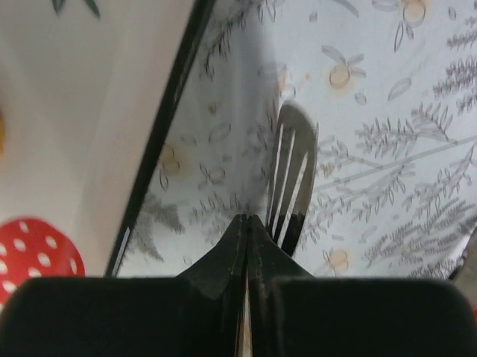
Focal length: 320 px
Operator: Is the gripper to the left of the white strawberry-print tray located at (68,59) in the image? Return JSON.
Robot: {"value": false}
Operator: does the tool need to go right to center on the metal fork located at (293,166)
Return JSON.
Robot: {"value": true}
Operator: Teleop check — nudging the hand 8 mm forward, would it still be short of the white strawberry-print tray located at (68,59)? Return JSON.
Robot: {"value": true}
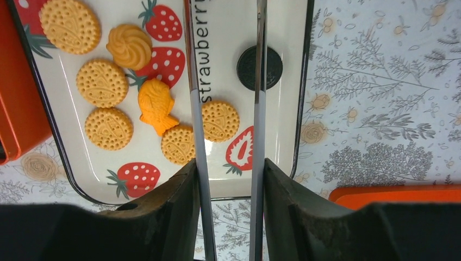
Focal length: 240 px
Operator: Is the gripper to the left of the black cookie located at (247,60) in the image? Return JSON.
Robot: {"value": true}
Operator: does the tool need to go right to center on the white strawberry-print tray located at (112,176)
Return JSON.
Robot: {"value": false}
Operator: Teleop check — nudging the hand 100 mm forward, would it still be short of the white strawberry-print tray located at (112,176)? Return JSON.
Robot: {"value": false}
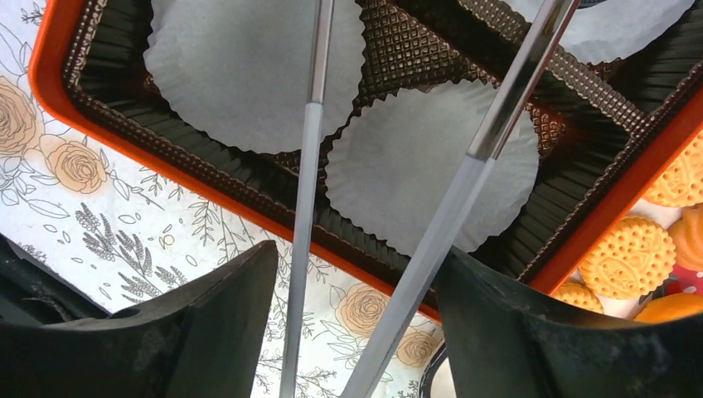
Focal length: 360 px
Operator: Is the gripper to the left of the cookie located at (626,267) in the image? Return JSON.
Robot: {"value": true}
